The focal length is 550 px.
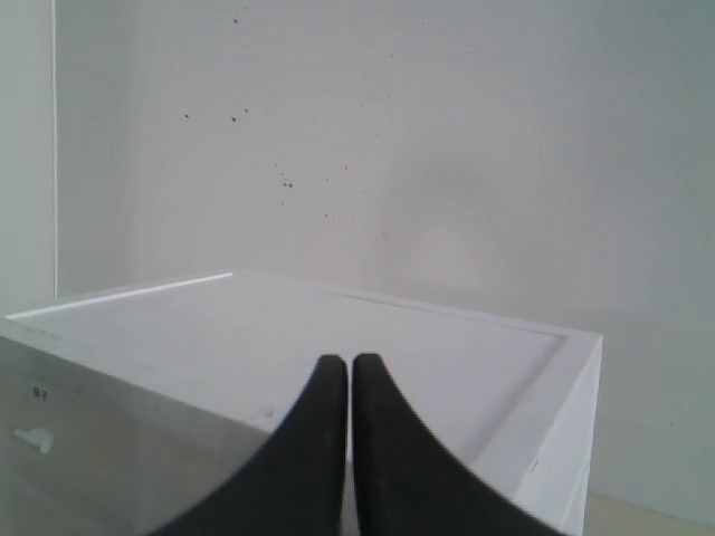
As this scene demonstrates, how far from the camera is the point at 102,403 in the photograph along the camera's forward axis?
26.8cm

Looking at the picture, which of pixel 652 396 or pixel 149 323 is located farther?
pixel 652 396

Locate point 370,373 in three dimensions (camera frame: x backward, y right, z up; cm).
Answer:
(-10.5, 0.3, -2.4)

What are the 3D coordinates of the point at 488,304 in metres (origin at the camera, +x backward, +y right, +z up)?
(-0.626, 0.152, -0.064)

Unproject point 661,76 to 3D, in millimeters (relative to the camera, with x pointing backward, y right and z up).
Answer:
(-526, 290, 162)

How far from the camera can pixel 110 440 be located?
27.1 centimetres

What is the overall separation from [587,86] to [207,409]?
495mm

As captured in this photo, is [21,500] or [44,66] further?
[44,66]

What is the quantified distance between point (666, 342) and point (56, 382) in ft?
1.752

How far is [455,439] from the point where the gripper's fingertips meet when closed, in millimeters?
114

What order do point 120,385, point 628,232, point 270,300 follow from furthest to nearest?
point 628,232 → point 270,300 → point 120,385

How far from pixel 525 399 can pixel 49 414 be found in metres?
0.246

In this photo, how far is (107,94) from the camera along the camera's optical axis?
33.71 inches

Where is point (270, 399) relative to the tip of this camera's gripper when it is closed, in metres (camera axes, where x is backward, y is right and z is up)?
(-0.127, -0.037, -0.036)

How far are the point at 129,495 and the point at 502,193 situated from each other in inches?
18.38

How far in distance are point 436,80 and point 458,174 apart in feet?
0.356

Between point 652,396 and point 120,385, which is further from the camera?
point 652,396

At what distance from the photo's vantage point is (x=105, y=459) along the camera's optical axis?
10.90 inches

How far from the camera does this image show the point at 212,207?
0.792 m

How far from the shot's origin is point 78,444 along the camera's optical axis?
0.944ft

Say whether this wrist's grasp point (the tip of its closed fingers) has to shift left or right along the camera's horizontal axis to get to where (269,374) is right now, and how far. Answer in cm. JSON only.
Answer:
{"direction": "left", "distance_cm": 4.2}

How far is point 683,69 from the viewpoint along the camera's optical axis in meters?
0.517

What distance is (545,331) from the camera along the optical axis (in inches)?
14.41

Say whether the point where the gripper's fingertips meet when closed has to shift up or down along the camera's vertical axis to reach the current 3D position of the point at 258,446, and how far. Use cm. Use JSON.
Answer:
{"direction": "down", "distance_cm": 4.5}

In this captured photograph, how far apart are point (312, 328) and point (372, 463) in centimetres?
27.1

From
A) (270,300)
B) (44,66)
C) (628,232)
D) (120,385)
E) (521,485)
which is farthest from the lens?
(44,66)

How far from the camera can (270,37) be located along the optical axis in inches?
28.11
